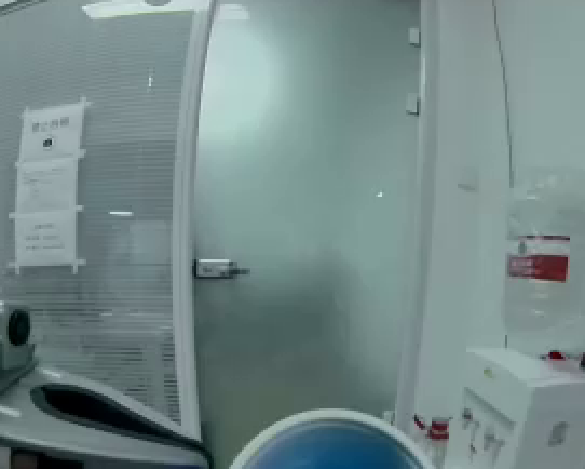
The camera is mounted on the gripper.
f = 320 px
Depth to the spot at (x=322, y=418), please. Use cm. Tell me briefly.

Relative to the camera, the spot at (x=322, y=418) sits at a depth of 8.3 centimeters.

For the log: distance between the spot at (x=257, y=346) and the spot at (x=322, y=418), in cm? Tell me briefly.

Between the spot at (x=257, y=346) and the spot at (x=322, y=418), the distance is 125.4 centimeters.

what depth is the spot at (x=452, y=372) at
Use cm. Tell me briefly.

Relative to the camera, the spot at (x=452, y=372) sits at a depth of 117.6 centimeters.

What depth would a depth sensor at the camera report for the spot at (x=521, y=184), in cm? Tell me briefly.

The spot at (x=521, y=184) has a depth from the camera of 66.9 centimeters.

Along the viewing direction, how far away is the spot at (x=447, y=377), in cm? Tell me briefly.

The spot at (x=447, y=377) has a depth from the camera of 117.5 centimeters.

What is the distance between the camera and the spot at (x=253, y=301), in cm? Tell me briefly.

The z-distance from the camera to the spot at (x=253, y=301) is 128.1 centimeters.

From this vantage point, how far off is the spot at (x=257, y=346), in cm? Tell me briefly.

The spot at (x=257, y=346) lies at roughly 126.5 centimeters from the camera.

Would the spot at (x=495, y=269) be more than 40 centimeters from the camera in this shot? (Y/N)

Y

